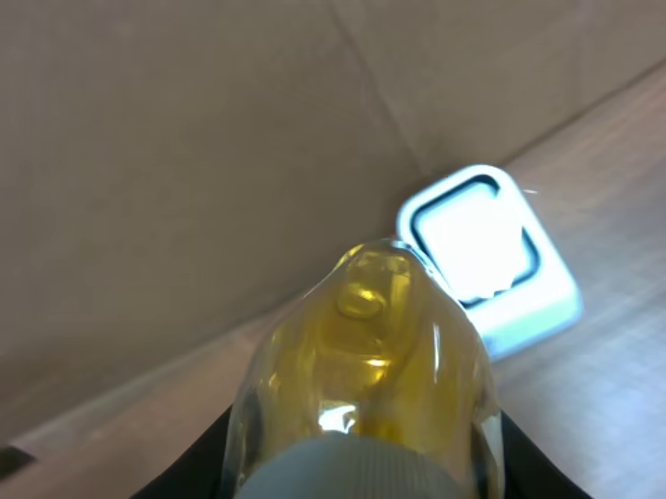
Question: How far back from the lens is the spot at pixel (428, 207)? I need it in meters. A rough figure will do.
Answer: 0.33 meters

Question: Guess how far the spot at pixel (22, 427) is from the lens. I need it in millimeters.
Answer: 533 millimeters

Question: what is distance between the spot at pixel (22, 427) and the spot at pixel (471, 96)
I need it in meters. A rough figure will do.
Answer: 0.59 meters

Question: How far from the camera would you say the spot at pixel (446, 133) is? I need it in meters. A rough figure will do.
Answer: 0.35 meters

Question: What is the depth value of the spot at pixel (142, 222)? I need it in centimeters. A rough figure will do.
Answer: 32 centimeters

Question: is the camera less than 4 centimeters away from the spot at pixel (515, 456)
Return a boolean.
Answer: False

